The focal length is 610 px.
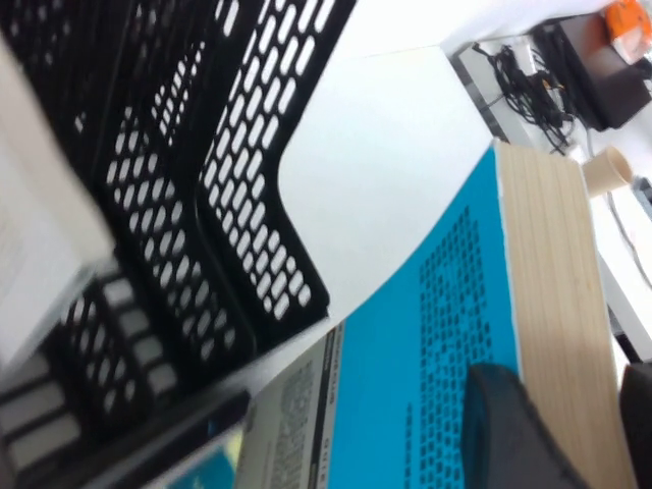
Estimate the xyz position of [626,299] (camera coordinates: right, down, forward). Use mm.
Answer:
(537, 82, 1098)

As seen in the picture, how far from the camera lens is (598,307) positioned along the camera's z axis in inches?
4.78

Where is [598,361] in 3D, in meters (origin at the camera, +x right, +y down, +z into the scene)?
(0.051, 0.020, 0.115)

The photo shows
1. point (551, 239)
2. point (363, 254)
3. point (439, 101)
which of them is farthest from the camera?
point (439, 101)

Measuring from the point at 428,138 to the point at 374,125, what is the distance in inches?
4.43

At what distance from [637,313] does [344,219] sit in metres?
0.662

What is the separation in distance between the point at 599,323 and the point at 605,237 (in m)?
1.139

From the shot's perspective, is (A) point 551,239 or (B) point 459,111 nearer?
(A) point 551,239

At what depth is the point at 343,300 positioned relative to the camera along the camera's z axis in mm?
667

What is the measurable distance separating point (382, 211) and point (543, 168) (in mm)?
639

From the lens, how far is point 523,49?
122.0cm

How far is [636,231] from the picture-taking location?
4.105 ft

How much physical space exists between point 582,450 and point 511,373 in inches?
0.71

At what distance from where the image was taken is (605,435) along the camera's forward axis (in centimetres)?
10.9

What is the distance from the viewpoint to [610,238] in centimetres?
116.5

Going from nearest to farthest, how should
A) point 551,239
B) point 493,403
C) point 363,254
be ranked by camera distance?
point 493,403, point 551,239, point 363,254

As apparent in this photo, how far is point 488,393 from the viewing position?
9.7 cm

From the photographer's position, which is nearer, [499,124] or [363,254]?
[363,254]

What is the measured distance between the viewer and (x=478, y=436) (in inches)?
3.47

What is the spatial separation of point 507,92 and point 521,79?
0.039 m

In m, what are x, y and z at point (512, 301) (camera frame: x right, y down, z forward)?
(0.036, 0.009, 0.117)

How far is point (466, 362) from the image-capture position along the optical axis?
129 mm

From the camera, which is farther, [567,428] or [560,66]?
[560,66]
